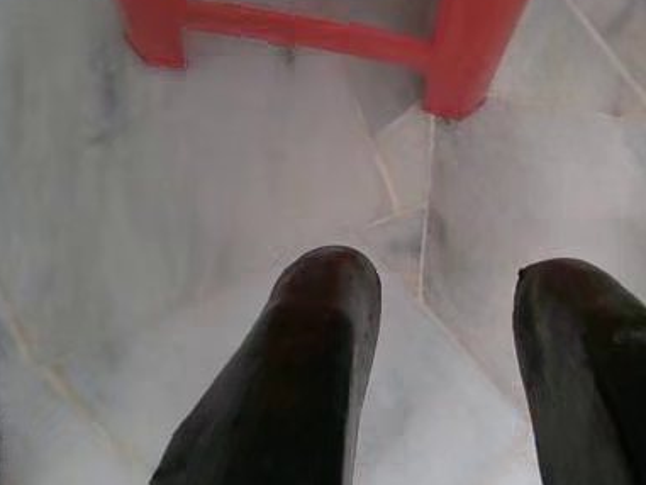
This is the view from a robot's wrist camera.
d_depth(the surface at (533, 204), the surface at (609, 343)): 60.3 cm.
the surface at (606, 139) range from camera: 67.7 cm.
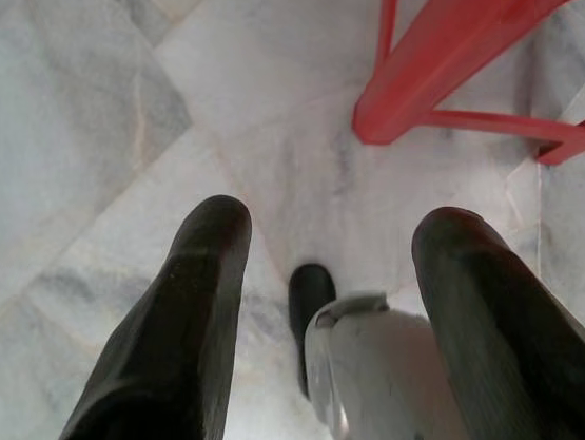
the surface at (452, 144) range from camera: 67.0 cm.
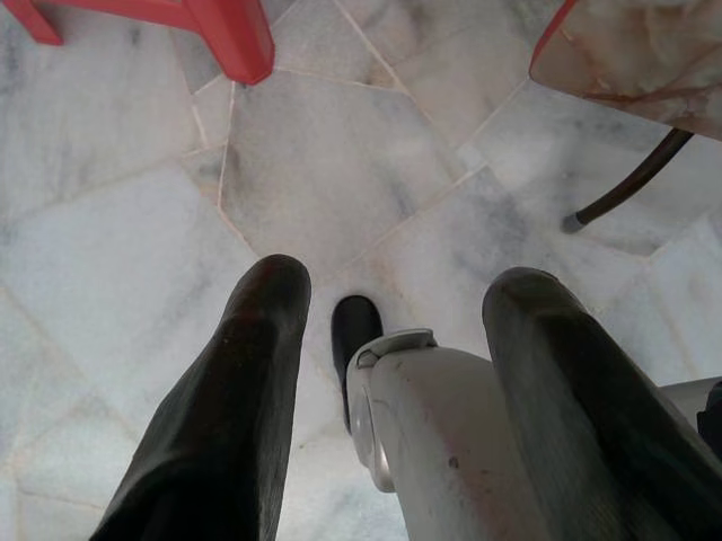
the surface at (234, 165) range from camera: 65.3 cm.
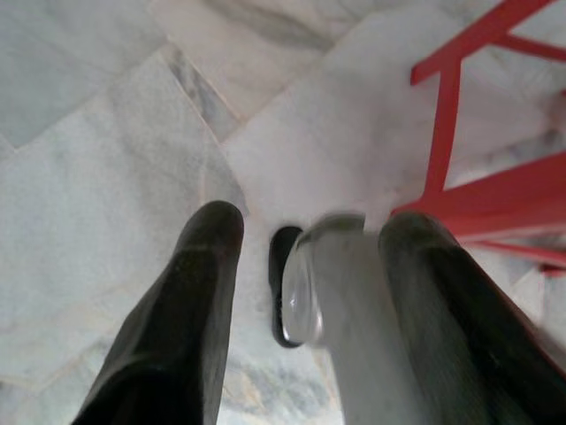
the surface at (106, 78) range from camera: 64.3 cm.
